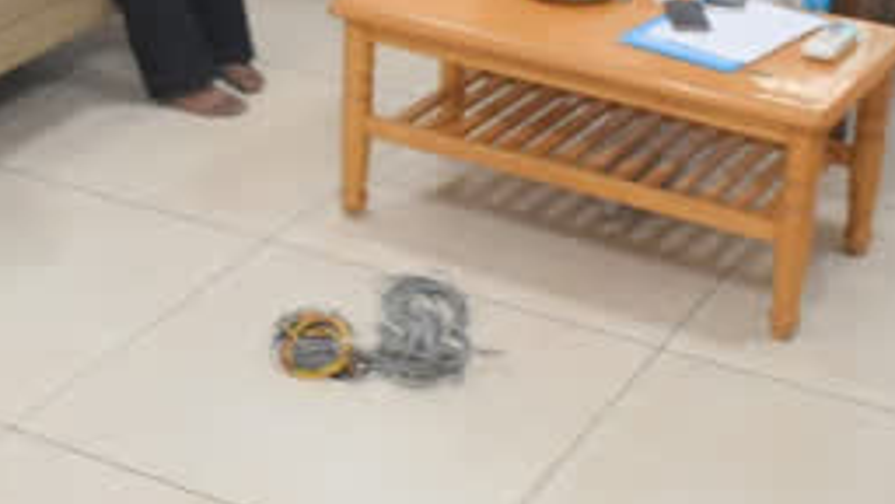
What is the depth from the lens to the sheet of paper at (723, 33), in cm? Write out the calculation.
Edges: (625, 44), (825, 20)
Physical size parallel to the image plane ≈ 37.6 cm
Size in the image = √((825 - 625)² + (44 - 20)²) = 201 px
Focal length ≈ 2030 px
Depth = focal length × physical size / size in the image = 2030 × 37.6 / 201 = 379.7 cm
